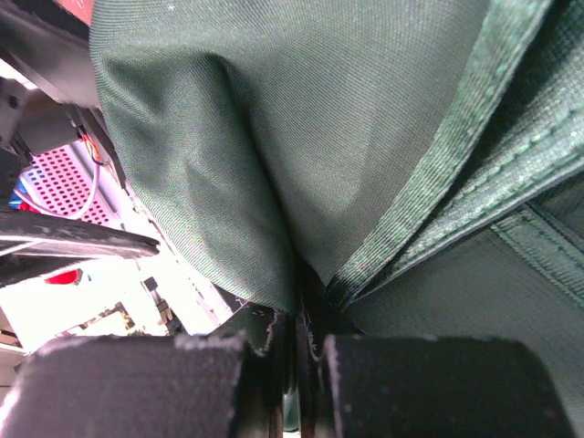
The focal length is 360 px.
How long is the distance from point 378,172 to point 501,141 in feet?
0.09

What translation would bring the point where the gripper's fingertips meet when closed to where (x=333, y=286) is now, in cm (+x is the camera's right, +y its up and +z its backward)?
(1.2, 0.2, 4.9)

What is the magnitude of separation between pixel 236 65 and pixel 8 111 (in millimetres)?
134

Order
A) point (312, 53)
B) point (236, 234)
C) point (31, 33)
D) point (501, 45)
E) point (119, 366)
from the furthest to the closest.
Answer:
1. point (31, 33)
2. point (236, 234)
3. point (312, 53)
4. point (501, 45)
5. point (119, 366)

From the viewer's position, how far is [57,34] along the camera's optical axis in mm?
122

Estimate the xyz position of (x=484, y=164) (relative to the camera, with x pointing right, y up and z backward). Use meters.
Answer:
(0.034, 0.010, -0.063)

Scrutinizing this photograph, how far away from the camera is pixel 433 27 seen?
5.9 cm

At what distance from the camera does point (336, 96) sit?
8.1cm

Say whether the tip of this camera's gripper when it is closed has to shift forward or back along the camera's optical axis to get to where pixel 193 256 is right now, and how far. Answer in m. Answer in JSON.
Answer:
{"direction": "back", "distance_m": 0.050}

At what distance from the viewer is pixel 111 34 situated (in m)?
0.09

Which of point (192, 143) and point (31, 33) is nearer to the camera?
point (192, 143)

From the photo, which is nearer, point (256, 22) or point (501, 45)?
point (501, 45)

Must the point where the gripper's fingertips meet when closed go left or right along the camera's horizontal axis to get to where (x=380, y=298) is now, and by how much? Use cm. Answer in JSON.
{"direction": "right", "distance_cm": 2.6}

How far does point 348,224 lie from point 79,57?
11.7cm

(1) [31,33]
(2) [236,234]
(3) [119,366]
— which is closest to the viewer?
(3) [119,366]

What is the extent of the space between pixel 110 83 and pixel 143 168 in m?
0.02

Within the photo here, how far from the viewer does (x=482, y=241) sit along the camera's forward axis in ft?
0.23

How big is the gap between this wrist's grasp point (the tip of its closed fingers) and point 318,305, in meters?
0.05

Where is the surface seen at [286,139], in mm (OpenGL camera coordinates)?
(-3, 23, -99)

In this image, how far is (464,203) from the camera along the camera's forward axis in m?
0.07

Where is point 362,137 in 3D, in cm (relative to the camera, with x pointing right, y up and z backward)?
(1.5, 1.9, -8.1)

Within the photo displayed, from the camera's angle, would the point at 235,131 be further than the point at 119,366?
Yes

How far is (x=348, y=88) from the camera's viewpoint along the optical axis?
0.08 meters

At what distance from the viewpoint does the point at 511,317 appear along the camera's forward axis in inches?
3.01

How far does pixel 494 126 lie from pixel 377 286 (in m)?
0.05

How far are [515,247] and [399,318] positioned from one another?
4.2 cm

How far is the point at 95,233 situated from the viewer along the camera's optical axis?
11.7cm
